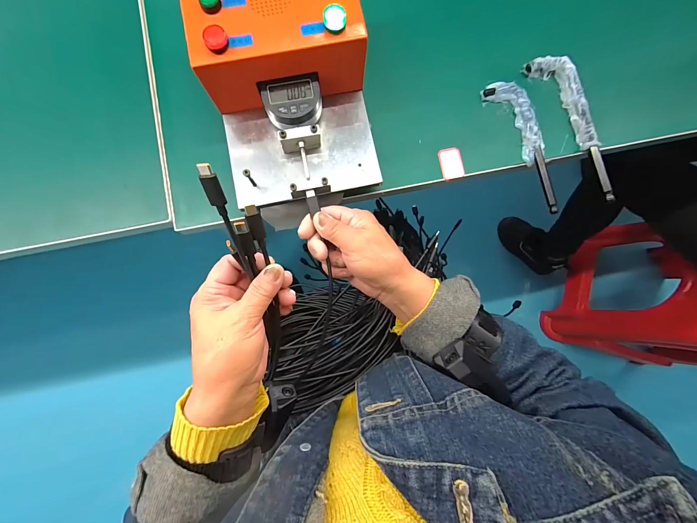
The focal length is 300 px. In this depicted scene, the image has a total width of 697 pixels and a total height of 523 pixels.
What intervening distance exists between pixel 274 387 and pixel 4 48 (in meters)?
1.286

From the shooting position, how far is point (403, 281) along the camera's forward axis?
0.279 metres

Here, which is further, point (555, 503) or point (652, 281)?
point (652, 281)

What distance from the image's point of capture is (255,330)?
0.221m

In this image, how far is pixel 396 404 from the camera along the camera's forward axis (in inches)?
9.10

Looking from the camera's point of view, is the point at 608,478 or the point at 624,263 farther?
the point at 624,263

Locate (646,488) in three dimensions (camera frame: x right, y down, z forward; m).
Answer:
(0.134, 0.102, 0.136)

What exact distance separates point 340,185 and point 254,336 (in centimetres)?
17.0

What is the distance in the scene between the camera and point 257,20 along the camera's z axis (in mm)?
257

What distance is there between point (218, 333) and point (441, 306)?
18.5 centimetres

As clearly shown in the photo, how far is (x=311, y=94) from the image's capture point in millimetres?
288

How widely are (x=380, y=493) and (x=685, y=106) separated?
1070 mm

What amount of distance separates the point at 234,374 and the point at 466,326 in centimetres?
19.8

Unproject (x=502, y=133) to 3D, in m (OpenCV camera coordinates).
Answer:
(0.179, -0.149, 0.351)

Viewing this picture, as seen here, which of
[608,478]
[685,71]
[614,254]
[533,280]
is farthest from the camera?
[614,254]

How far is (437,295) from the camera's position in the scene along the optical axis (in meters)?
0.276

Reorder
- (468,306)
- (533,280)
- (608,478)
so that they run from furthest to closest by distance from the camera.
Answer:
(533,280), (468,306), (608,478)

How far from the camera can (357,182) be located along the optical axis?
0.310 m

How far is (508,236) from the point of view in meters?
1.093

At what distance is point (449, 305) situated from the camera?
0.899ft

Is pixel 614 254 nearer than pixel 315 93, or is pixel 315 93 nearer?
pixel 315 93

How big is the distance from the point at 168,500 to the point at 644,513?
28.1 centimetres

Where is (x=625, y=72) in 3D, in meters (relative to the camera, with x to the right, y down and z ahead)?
(0.746, -0.510, 0.810)
